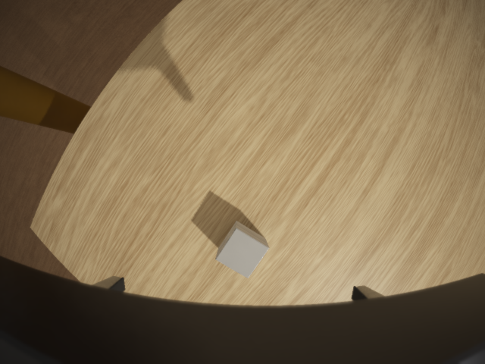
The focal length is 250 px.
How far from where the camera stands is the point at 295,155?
22.7cm

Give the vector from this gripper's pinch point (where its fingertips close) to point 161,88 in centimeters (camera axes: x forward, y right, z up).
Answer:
(12.4, -7.8, 14.2)

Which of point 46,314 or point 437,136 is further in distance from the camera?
point 437,136

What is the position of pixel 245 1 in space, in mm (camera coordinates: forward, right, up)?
(221, 3, 200)

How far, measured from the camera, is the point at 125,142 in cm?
22.4

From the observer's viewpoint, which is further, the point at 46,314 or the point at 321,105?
the point at 321,105

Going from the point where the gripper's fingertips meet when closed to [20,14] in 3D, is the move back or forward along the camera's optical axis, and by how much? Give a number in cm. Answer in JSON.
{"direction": "forward", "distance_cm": 95.4}

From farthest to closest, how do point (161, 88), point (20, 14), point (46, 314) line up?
1. point (20, 14)
2. point (161, 88)
3. point (46, 314)

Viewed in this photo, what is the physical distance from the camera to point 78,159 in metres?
0.224

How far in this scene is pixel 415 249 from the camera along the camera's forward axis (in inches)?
9.11

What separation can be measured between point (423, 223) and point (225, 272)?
0.234m

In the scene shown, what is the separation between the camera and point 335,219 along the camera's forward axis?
22.9 centimetres

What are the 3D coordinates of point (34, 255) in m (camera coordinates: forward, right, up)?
(1.109, -1.317, -0.463)

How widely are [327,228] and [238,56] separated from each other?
0.633ft

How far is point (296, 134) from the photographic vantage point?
226 mm

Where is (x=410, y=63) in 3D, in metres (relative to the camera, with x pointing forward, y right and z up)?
(0.225, 0.205, 0.145)

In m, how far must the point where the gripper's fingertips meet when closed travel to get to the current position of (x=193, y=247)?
0.137

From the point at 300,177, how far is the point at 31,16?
2.250 m

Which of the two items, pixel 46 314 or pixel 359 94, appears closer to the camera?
pixel 46 314

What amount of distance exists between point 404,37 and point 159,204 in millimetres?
351

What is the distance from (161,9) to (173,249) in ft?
4.546

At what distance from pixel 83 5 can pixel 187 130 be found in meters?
1.716

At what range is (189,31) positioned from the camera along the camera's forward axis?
0.727 feet

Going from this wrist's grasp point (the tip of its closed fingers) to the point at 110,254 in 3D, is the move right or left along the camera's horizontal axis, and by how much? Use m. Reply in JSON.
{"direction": "left", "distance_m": 0.139}

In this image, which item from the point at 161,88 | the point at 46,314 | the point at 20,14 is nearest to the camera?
the point at 46,314

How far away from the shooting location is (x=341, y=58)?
0.224 m

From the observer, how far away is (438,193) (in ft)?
0.755
